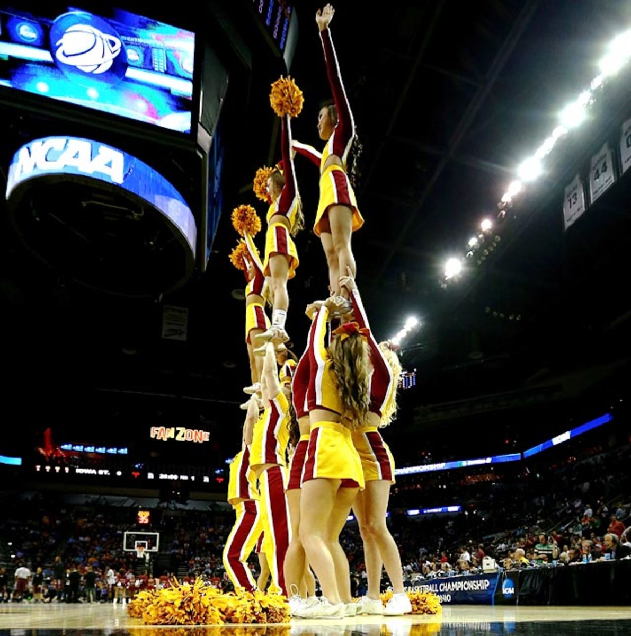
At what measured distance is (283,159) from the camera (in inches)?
210

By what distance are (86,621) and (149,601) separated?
0.43 meters

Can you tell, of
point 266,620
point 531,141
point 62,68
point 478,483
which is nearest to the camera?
point 266,620

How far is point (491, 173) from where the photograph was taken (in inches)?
399

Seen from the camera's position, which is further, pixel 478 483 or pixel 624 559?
pixel 478 483

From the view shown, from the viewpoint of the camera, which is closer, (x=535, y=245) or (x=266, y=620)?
(x=266, y=620)

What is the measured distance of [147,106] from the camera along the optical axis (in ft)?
21.7

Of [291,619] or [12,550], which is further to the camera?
[12,550]

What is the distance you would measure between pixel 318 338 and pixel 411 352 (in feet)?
62.0

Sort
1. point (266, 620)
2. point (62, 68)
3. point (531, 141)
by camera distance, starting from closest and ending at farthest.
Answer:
1. point (266, 620)
2. point (62, 68)
3. point (531, 141)

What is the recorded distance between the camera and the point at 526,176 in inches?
397

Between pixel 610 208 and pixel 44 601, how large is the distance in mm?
17435

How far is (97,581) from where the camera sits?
788 inches

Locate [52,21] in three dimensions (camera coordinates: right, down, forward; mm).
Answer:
(-2676, -3019, 6359)

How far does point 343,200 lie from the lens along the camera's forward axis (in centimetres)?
422

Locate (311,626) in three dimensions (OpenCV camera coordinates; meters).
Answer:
(-0.02, 1.16, 2.34)

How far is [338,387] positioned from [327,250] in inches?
60.8

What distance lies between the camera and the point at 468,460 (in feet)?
93.1

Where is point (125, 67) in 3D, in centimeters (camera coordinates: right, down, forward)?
(-199, -262, 654)

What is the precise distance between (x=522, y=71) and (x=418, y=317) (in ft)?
29.6

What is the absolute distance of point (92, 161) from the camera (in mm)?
6777

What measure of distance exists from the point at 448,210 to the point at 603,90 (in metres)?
3.24

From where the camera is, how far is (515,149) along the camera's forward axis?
9.59m
